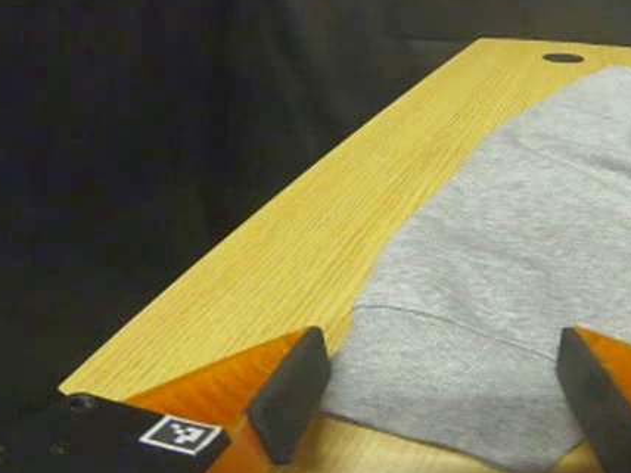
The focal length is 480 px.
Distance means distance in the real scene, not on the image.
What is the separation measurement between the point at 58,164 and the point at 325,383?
48.4 cm

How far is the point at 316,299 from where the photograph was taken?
21.5 centimetres

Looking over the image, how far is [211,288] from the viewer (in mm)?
235

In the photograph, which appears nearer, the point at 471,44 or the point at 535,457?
the point at 535,457

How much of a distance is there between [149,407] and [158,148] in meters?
0.59

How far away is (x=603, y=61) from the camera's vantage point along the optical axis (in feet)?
1.56

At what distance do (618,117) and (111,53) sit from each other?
55.4 cm

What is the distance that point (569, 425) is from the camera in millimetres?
120

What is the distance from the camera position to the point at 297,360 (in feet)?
0.45

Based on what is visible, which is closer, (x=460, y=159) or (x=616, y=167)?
(x=616, y=167)

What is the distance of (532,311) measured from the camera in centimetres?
16.4

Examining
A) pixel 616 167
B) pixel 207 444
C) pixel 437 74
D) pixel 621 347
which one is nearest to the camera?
pixel 207 444

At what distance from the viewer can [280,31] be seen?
0.76 metres

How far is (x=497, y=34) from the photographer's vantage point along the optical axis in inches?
24.51

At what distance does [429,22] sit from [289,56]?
10.26 inches

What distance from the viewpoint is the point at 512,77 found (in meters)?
0.45

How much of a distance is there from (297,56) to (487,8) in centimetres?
34.5

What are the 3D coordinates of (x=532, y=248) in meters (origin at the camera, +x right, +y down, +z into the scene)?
(0.098, 0.008, 0.198)

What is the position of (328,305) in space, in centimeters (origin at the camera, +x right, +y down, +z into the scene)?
(0.5, 3.5, 20.9)

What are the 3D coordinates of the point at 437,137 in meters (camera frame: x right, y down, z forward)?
(0.092, -0.086, 0.343)

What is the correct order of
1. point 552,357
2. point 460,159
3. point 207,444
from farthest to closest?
point 460,159, point 552,357, point 207,444

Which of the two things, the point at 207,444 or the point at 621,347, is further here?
the point at 621,347

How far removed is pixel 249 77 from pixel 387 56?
24.6 cm
